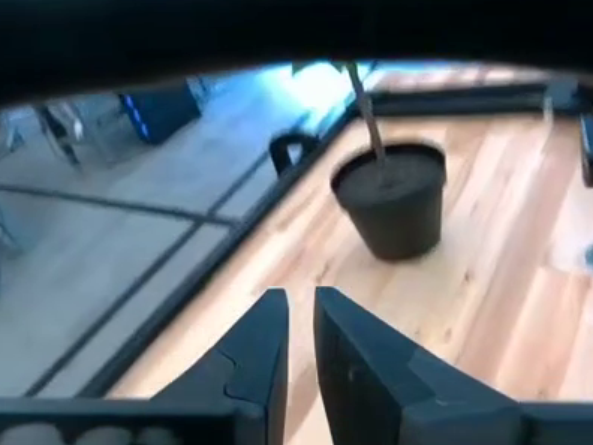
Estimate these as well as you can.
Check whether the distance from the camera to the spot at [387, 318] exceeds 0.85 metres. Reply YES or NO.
NO.
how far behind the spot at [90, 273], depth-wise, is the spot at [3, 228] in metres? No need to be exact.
The gap is 0.5 metres.
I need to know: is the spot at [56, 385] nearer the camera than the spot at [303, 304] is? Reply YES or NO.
NO.
